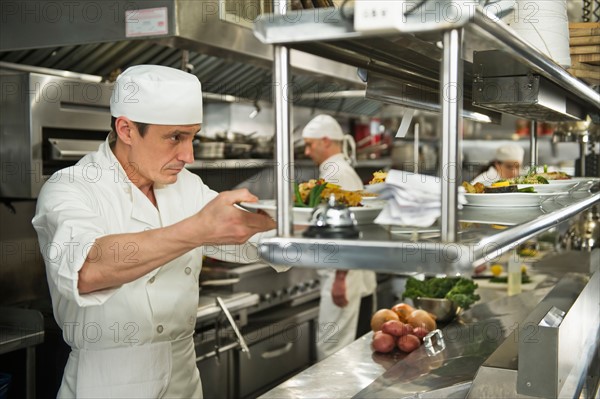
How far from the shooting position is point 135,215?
2428mm

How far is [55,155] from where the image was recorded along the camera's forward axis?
3.36m

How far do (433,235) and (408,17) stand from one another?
405mm

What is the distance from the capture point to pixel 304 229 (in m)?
1.36

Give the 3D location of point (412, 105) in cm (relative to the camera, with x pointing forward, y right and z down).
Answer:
(230, 37, -31)

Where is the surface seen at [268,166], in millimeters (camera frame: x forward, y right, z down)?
(5867, -264, -277)

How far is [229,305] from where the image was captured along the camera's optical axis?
13.4ft

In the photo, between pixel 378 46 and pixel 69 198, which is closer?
pixel 378 46

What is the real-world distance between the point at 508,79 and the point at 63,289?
4.70ft

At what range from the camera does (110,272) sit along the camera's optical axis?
6.19ft

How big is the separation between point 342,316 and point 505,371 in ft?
10.9

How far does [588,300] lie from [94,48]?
2.84 m

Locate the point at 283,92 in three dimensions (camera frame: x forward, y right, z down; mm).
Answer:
(1279, -30, -196)

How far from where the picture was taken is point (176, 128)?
226cm

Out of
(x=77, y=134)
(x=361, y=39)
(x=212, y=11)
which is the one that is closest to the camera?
(x=361, y=39)

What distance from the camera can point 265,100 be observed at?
582 cm

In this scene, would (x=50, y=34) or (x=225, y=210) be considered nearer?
(x=225, y=210)

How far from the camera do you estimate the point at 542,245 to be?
6785 millimetres

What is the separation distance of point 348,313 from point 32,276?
7.73 ft

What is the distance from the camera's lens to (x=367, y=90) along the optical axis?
218 cm

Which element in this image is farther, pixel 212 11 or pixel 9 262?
pixel 9 262

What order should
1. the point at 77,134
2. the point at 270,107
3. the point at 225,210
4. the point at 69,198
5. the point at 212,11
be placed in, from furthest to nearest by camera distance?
the point at 270,107 → the point at 77,134 → the point at 212,11 → the point at 69,198 → the point at 225,210

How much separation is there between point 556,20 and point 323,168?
3523 millimetres
